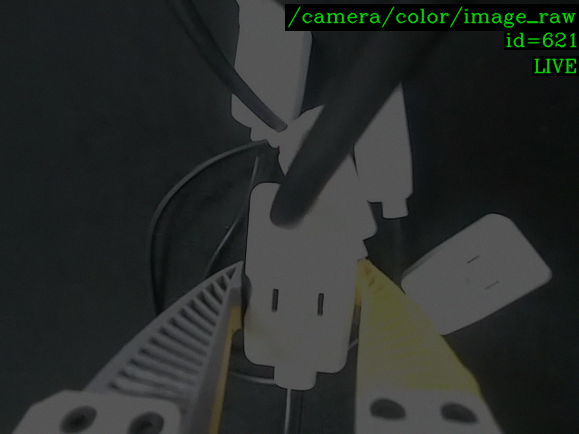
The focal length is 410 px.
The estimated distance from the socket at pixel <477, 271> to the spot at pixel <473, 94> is 2.9 inches.
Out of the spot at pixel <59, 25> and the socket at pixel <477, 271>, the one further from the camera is the spot at pixel <59, 25>.
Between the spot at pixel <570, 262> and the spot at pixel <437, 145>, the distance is 2.8 inches.
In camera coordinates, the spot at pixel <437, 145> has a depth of 7.0 inches.
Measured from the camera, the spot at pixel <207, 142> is 8.1 inches away.
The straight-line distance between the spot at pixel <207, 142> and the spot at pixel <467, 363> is 6.2 inches.
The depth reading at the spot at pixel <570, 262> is 6.6 inches.
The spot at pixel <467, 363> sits 7.1 inches from the camera.
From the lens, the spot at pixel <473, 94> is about 6.8 inches away.
